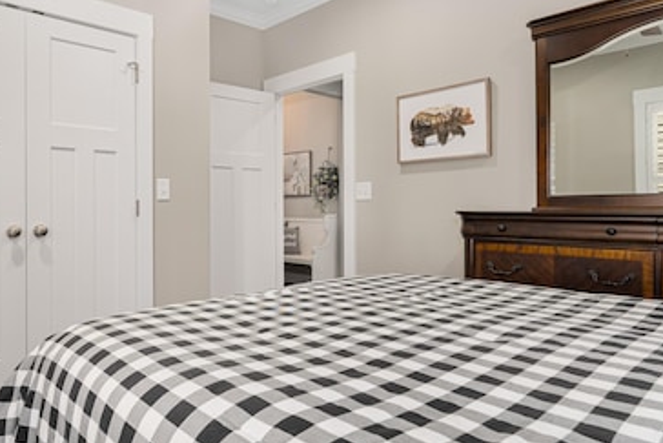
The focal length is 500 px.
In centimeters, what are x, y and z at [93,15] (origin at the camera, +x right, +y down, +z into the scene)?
(-125, -108, 241)

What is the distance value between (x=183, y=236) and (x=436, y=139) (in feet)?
5.27

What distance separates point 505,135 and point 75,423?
8.38ft

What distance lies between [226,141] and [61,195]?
155cm

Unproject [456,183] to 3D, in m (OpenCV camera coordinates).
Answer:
(0.69, -0.23, 3.02)

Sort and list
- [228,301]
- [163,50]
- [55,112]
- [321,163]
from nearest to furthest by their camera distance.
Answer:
[228,301], [55,112], [163,50], [321,163]

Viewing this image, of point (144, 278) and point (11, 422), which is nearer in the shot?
point (11, 422)

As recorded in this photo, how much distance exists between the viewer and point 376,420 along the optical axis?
0.70 m

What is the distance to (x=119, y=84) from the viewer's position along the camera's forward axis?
2.53m

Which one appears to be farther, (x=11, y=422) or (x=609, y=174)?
(x=609, y=174)

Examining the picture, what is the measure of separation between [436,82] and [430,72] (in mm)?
81

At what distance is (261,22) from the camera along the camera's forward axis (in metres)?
4.01

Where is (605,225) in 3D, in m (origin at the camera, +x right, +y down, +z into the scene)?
(1.10, 0.01, 2.28)

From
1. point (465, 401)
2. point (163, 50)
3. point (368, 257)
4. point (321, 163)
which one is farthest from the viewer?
point (321, 163)

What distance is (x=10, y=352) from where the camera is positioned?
6.96ft

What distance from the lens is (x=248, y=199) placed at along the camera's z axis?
151 inches

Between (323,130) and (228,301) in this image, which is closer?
(228,301)

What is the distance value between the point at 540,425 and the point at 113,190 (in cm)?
235

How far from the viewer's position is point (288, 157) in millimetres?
5637

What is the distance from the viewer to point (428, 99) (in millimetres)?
3099

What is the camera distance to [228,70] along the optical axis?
383 cm

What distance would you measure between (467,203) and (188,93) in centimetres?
174

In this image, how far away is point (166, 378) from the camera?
0.81 meters
